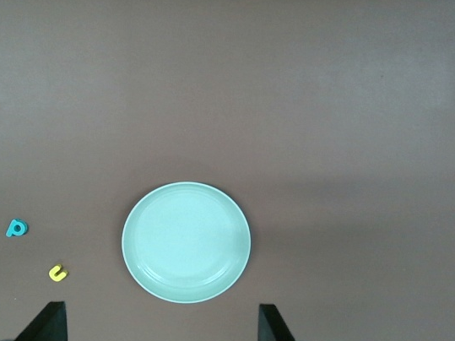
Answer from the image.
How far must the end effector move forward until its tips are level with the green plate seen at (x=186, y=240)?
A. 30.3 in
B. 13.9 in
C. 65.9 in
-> B.
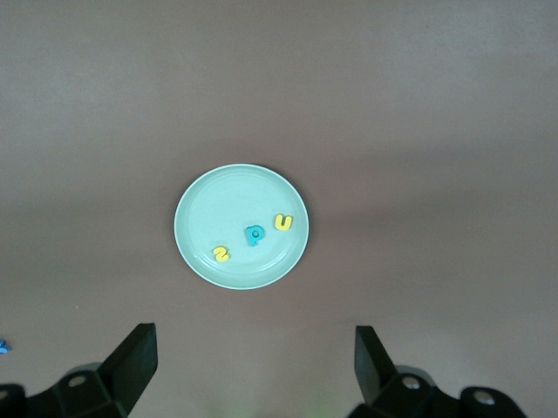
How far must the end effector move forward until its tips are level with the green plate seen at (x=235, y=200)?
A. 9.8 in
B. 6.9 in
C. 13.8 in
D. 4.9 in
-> C.
